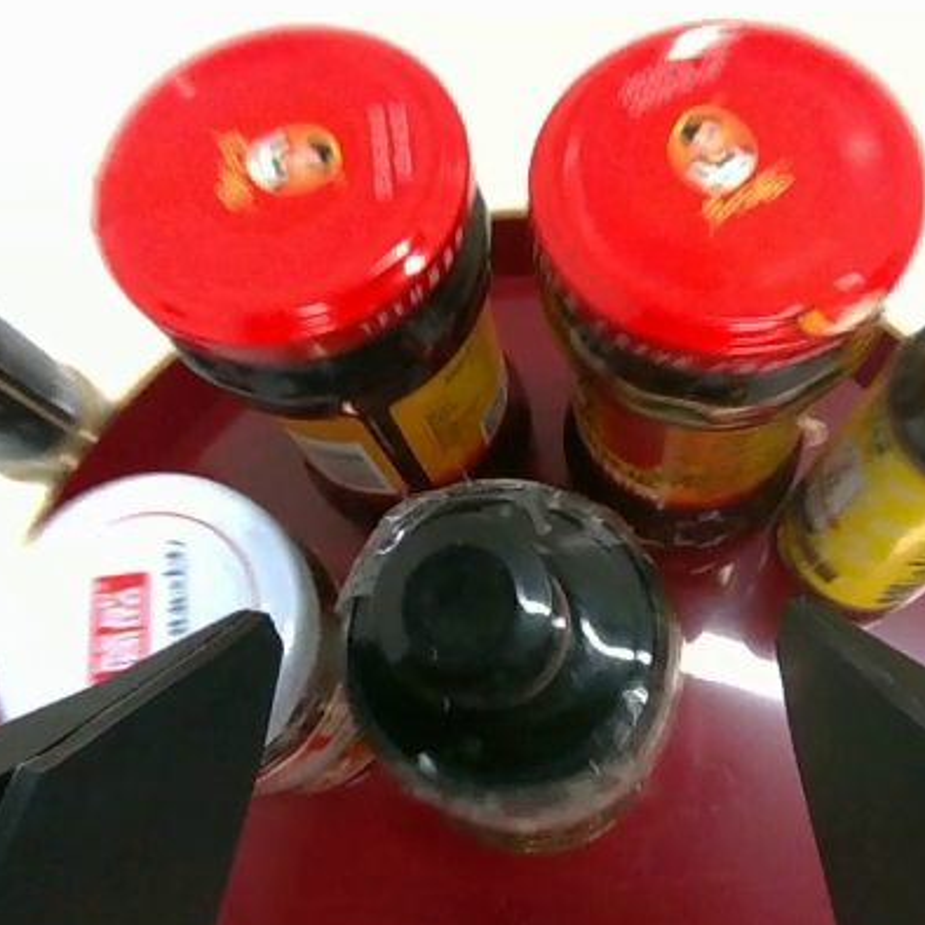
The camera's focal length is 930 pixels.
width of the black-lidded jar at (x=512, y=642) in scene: 6.0 centimeters
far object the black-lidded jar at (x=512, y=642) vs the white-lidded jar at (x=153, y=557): the white-lidded jar
